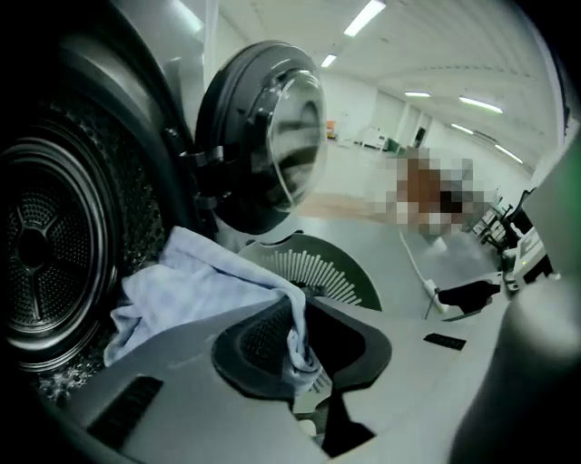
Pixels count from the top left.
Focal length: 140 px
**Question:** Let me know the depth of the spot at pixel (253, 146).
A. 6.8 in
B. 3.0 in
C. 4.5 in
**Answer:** A

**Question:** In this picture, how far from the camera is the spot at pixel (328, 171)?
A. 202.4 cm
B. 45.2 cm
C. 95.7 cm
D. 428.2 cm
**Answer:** A

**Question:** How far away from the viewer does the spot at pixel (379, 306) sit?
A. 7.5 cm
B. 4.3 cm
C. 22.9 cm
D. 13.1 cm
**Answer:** C

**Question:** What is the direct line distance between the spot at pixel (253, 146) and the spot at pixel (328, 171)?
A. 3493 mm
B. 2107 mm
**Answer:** B

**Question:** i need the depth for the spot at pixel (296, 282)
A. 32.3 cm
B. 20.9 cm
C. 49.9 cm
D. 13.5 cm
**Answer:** C

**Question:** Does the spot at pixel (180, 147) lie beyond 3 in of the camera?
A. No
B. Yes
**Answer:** B

